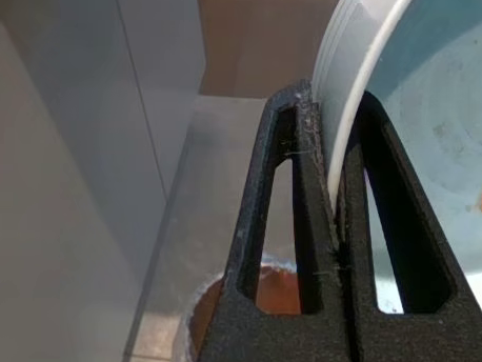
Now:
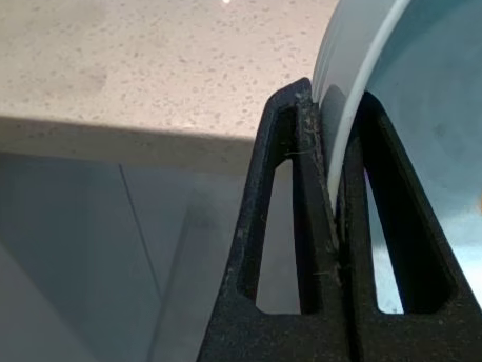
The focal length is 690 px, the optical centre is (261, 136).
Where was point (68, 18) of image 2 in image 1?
out of view
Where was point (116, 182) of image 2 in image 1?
[126, 60]
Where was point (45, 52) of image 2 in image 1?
out of view
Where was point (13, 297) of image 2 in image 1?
[36, 120]
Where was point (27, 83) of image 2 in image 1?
out of view
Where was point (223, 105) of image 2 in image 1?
out of view
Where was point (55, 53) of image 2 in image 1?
out of view
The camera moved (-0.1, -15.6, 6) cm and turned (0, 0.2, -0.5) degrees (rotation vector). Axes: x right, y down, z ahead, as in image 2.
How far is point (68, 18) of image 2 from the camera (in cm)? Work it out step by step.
Match in image 1: out of view, so can't triangulate
Depth by eye ≈ 47.8 cm
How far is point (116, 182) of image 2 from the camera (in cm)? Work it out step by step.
Match in image 1: (126, 60)
Lens distortion: small
With the camera's turn undone = (126, 60) rotated by (0, -0.2, 0.5) degrees = (124, 59)
Parallax in y = 59 - 182 = -123 px
Pixels from centre = 59 - 136 = -77 px
Depth = (focal length × move down - pixels from centre × move ahead) / parallax = (690 × (-15.6) - (-77) × 6) / (-123) = (-10764 - (-462)) / (-123) = -10302 / (-123) = 83.8 cm
